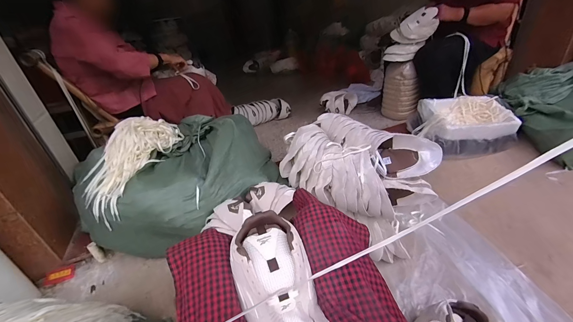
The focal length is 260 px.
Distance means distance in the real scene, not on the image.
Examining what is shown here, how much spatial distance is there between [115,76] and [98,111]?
0.719 feet

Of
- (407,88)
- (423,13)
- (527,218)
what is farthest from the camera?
(407,88)

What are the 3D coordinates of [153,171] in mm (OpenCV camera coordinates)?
(-429, 34, 844)

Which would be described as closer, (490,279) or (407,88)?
(490,279)

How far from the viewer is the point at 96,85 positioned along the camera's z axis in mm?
1119

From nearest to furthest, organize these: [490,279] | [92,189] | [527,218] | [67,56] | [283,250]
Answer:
[283,250]
[490,279]
[92,189]
[527,218]
[67,56]

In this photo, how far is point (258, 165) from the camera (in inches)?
38.00

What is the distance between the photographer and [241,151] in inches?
37.70

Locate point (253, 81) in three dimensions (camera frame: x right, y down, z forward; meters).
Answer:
(-0.345, -0.838, 2.766)

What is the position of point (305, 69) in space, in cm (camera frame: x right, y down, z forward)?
(17.0, -82.2, 233.9)

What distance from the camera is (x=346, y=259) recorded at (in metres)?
0.42

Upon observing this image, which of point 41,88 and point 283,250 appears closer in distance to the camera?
point 283,250

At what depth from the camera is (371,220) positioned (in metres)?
0.84

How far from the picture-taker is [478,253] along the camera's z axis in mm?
817

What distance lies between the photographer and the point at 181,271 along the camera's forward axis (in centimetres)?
43.8

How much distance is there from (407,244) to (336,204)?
0.914 ft

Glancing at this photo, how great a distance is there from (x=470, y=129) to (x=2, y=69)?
181.3 cm

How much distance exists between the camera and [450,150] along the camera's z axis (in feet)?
3.80

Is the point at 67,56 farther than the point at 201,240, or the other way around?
the point at 67,56

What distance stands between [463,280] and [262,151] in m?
0.77

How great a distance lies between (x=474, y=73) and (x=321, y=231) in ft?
4.34

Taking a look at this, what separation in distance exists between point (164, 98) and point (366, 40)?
1.72 meters

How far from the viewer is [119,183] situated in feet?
2.68
